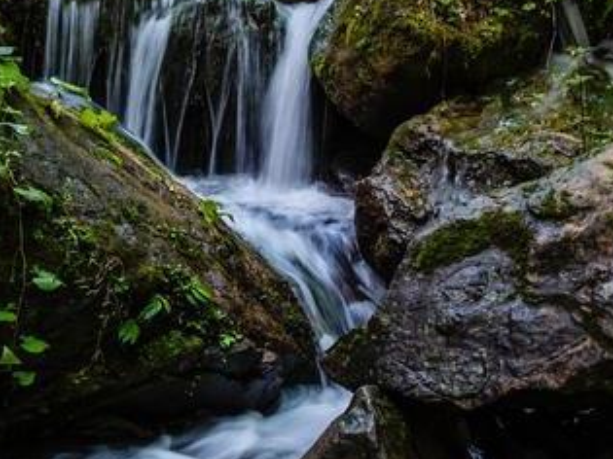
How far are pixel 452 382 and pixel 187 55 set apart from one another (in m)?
4.85

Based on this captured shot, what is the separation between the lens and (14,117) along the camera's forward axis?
16.1 feet

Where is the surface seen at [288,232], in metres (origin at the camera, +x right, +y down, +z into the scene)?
(-0.12, 0.02, 6.93)

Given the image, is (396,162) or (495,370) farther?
(396,162)

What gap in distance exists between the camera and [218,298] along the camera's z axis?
513 centimetres

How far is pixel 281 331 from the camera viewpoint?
5.40 metres

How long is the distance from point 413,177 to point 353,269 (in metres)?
0.73

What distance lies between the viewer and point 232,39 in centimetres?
838

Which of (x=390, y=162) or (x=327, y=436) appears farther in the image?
(x=390, y=162)

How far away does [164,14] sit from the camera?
846 centimetres

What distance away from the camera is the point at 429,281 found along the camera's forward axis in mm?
4577

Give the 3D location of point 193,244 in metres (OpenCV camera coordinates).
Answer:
(-0.60, 0.08, 5.32)

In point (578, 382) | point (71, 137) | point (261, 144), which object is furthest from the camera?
point (261, 144)

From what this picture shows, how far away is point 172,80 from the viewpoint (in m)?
8.37

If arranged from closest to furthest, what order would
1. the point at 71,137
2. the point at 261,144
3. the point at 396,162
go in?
the point at 71,137, the point at 396,162, the point at 261,144

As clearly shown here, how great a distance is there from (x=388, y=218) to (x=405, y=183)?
0.95 feet

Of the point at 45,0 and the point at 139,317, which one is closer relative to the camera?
the point at 139,317

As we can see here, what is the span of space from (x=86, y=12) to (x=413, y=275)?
16.0 ft

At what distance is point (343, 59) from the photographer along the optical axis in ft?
24.5

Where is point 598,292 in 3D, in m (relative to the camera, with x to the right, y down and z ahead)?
(1.22, 0.26, 4.25)

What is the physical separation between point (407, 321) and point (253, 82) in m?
4.24

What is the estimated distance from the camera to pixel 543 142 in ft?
21.0

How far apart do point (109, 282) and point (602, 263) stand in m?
2.26
